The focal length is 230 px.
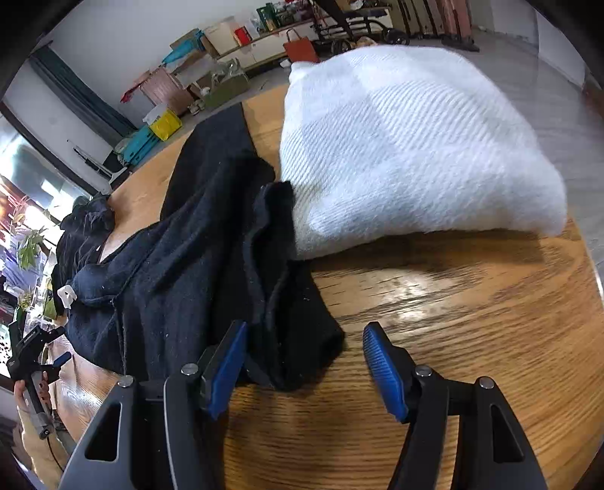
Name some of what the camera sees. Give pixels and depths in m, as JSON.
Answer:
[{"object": "black hem", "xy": [302, 346], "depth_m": 0.124}]

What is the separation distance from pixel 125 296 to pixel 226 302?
14.1cm

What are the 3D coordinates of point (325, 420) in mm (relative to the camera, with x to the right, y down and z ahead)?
(12, 89, 108)

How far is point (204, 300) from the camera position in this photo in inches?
5.85

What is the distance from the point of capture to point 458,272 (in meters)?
0.115

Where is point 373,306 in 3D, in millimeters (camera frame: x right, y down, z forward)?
(40, 25, 127)

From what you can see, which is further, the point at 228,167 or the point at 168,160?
the point at 168,160

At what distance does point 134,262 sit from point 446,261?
0.289m

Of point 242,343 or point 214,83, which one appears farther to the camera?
point 214,83

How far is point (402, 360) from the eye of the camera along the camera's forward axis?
0.077 metres

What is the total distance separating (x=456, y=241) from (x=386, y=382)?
3.88 inches

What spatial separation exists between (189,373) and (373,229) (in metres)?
0.108

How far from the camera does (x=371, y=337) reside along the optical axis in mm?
99

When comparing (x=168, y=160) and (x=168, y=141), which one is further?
(x=168, y=141)

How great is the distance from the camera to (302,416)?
4.47 inches

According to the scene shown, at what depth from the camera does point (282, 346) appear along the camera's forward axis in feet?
0.414

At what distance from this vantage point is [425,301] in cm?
11.7

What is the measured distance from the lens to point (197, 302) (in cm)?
15.0
